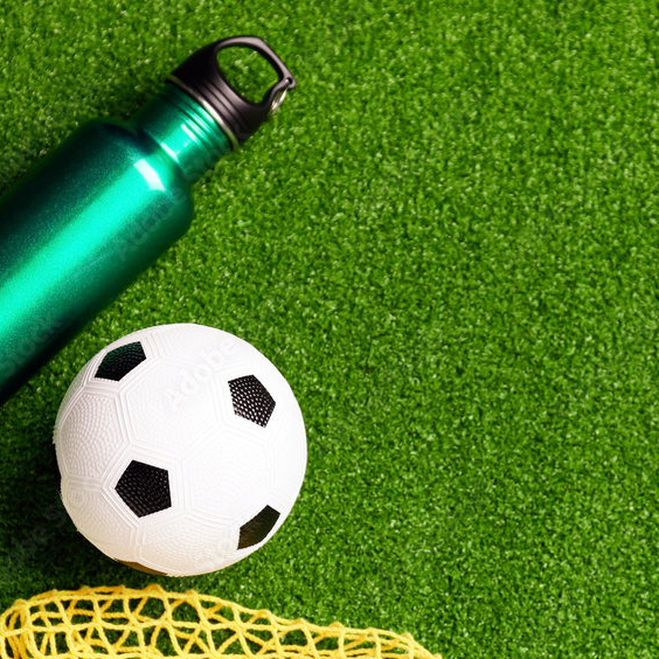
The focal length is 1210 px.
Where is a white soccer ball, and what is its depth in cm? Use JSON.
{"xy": [180, 449], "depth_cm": 53.8}
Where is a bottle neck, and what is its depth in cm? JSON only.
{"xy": [184, 131], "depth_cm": 59.6}
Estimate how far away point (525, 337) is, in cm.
66.1
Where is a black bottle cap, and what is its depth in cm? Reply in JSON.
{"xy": [223, 92], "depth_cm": 59.9}
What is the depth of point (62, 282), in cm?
58.9
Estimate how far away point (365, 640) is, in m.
0.635
